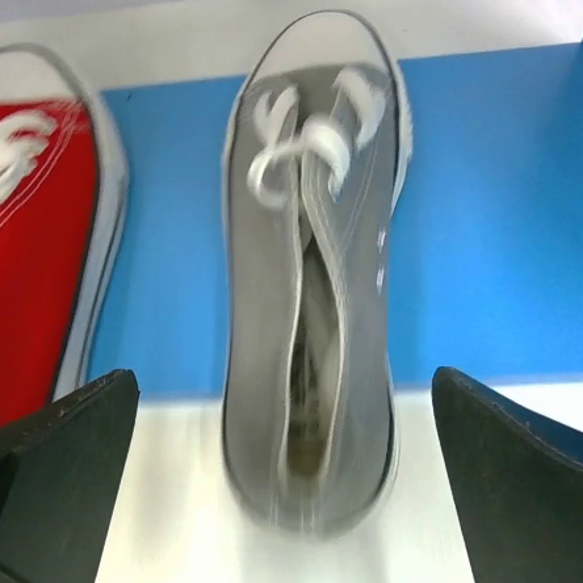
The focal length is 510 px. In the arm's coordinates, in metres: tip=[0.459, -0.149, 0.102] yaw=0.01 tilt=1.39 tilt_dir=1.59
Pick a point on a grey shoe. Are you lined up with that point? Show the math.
Grey shoe: at (311, 289)
Going straight down, the gripper lands at: (284, 394)
Error right in the picture ≈ 0.009 m
Error up in the picture ≈ 0.031 m
Picture right, in the arm's axes = (cos(yaw), sin(yaw)) = (cos(0.01), sin(0.01)) = (1.000, 0.010)
Picture up, in the arm's axes = (-sin(yaw), cos(yaw)) = (-0.010, 1.000)
Move = error right × picture right + error up × picture up = 0.009 × (1.000, 0.010) + 0.031 × (-0.010, 1.000) = (0.009, 0.031) m
New position = tip + move = (0.459, -0.149) + (0.009, 0.031) = (0.468, -0.118) m
Length of the move = √(0.009² + 0.031²) = 0.032 m
Lined up (within 0.02 m)? 0.032 ≥ 0.02, so no
